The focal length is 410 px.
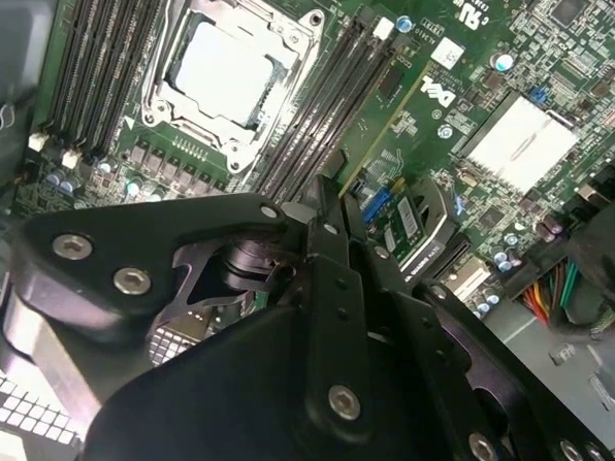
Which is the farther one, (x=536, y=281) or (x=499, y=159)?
(x=536, y=281)

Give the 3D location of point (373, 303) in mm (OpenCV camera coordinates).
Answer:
(17, 19, 109)

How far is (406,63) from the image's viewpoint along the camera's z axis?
0.212m

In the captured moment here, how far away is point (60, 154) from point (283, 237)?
186 millimetres

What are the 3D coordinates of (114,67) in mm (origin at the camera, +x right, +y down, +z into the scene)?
(-106, -89, 219)

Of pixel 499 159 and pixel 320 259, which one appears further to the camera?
pixel 499 159

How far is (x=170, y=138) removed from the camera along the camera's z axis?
242 mm

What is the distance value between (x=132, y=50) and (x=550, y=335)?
11.51 inches

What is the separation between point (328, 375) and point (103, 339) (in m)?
0.038

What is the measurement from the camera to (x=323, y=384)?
6.5 cm

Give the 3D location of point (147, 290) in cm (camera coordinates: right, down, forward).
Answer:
(-2.8, 1.0, 7.0)

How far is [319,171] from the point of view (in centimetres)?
24.7

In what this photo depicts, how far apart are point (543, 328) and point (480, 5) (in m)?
0.191

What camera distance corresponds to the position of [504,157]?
22.3 centimetres

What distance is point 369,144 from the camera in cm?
23.8

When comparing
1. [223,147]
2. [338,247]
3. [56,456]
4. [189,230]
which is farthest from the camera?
[223,147]

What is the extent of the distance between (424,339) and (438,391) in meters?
0.015

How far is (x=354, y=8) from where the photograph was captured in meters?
0.201

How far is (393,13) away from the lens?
0.659ft

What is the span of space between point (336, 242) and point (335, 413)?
0.066 meters

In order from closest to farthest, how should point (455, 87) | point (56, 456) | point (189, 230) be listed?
point (189, 230) < point (56, 456) < point (455, 87)

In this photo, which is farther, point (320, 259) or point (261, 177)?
point (261, 177)

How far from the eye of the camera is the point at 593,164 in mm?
237
